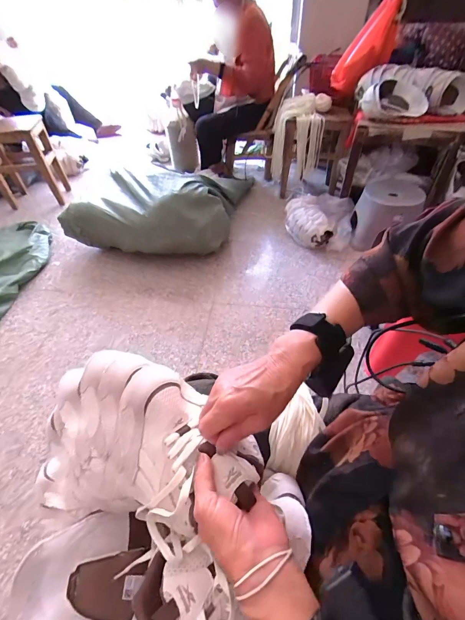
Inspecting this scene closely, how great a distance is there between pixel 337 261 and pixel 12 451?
1.363 metres

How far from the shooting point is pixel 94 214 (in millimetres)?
1249

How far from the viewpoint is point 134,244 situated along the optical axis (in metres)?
1.306

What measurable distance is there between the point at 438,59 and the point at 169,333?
1637 mm

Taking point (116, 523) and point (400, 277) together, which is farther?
point (116, 523)

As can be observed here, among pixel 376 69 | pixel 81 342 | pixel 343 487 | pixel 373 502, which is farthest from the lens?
pixel 376 69

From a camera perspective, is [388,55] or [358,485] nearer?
[358,485]

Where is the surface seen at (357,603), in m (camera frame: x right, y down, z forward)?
(0.091, 0.214, 0.217)

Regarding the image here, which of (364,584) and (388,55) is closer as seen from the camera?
(364,584)

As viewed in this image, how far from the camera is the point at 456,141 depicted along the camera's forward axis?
1239 mm

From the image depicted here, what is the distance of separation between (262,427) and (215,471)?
0.225 ft

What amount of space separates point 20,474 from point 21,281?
784mm

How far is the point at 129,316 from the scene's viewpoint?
3.844 feet

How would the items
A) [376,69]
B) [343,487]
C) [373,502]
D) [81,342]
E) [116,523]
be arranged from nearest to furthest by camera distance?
[373,502] < [343,487] < [116,523] < [81,342] < [376,69]

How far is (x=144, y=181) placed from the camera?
1.284m

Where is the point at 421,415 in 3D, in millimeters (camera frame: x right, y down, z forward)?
(158, 88, 249)

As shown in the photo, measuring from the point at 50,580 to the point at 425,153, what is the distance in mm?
1850

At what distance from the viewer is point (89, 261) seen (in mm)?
1449

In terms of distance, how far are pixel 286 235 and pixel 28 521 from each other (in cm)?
140.3

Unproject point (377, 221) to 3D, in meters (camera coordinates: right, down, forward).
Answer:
(0.647, -0.396, 1.330)

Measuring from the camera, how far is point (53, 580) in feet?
1.256

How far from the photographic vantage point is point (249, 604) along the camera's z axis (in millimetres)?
226

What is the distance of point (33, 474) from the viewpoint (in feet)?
2.649
